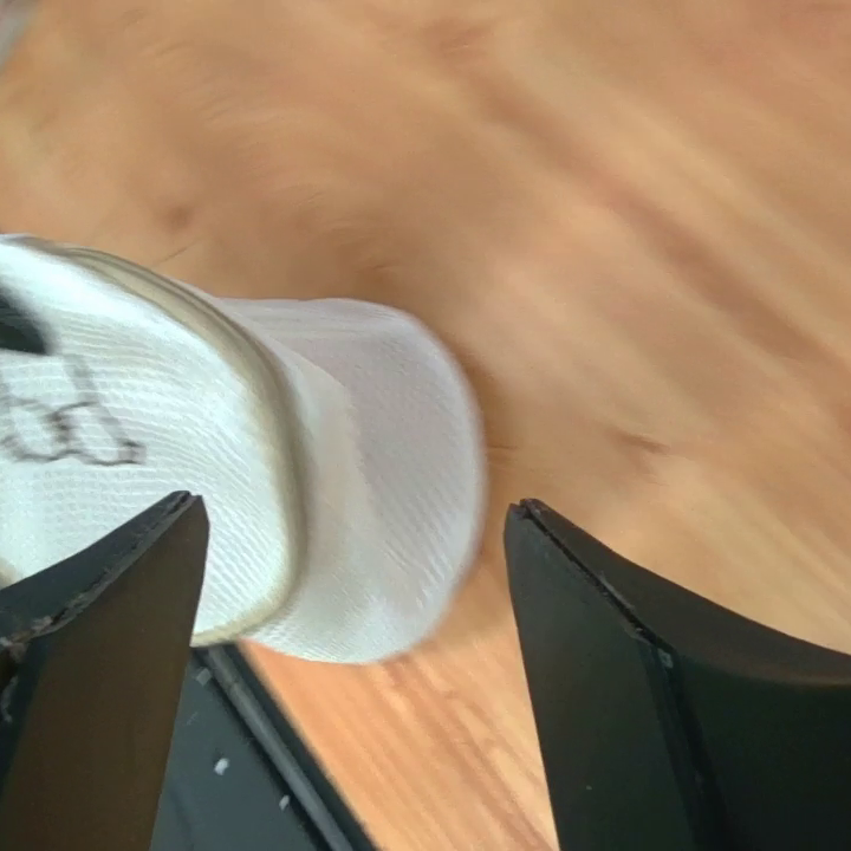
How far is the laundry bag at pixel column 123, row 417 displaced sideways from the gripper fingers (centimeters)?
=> Left 6.5 cm.
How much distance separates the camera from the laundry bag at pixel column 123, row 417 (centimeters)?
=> 21.7 cm.
